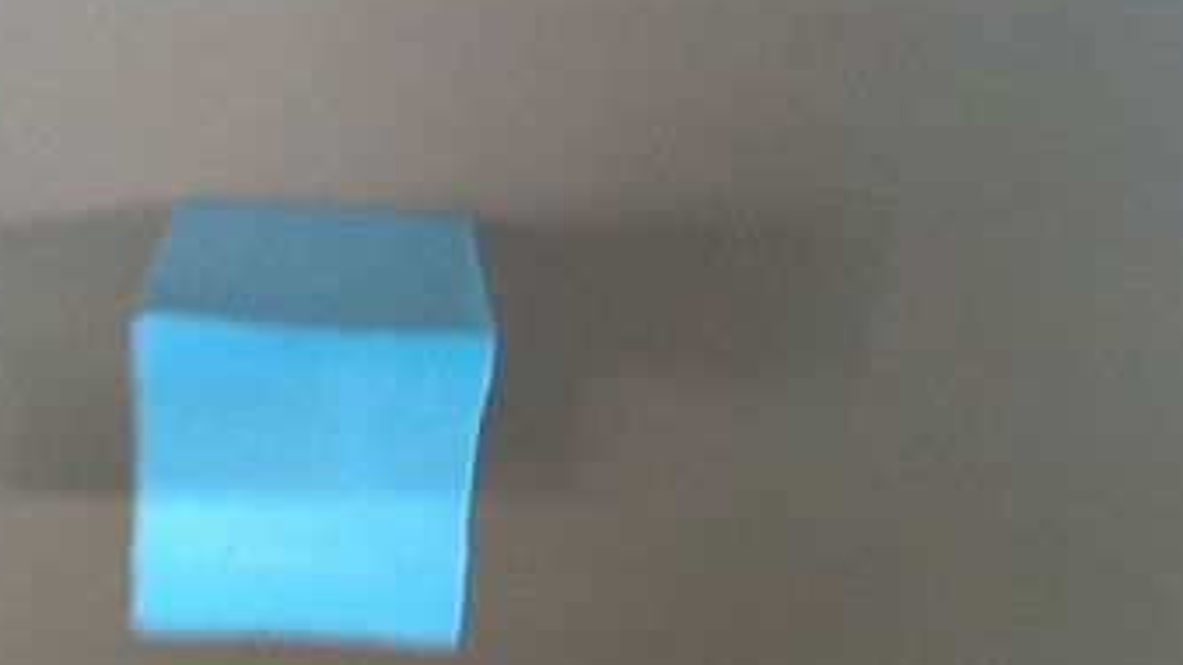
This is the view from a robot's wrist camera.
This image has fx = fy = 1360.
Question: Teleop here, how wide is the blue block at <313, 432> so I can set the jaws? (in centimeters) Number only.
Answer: 5.7

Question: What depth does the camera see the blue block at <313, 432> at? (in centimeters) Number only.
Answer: 22.5

